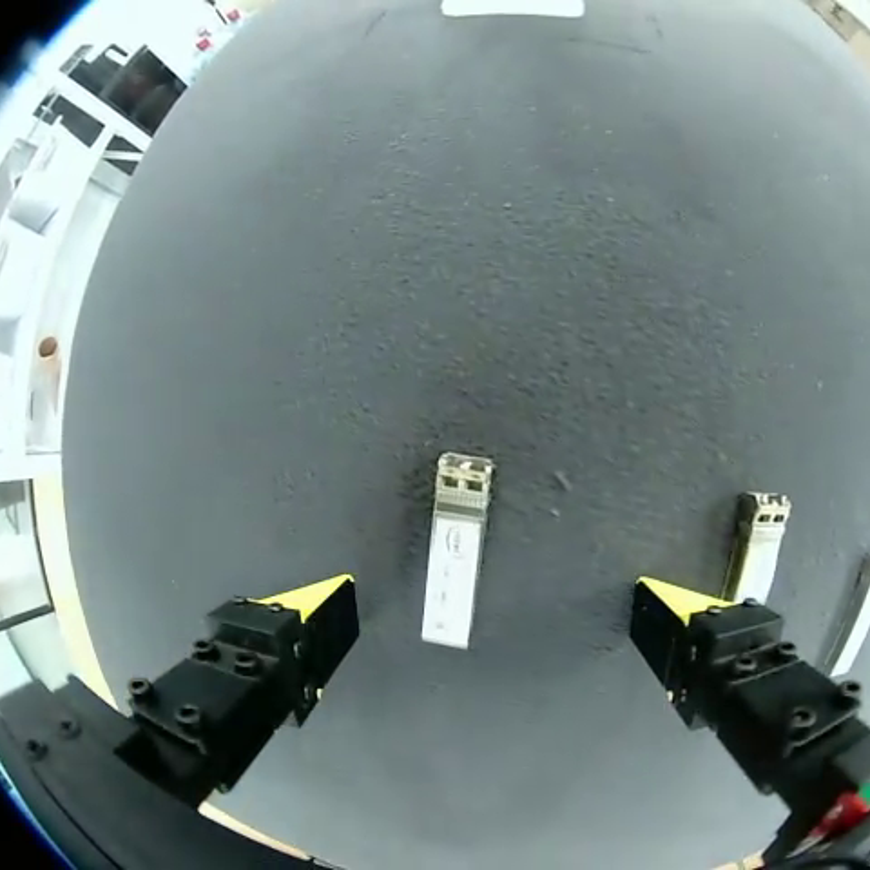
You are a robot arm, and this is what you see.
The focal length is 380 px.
[request] Give the depth of the labelled module at pixel (x=461, y=475) relative to the camera.
[reply] 0.096 m
[request] Width of the labelled module at pixel (x=461, y=475) please.
[reply] 0.014 m
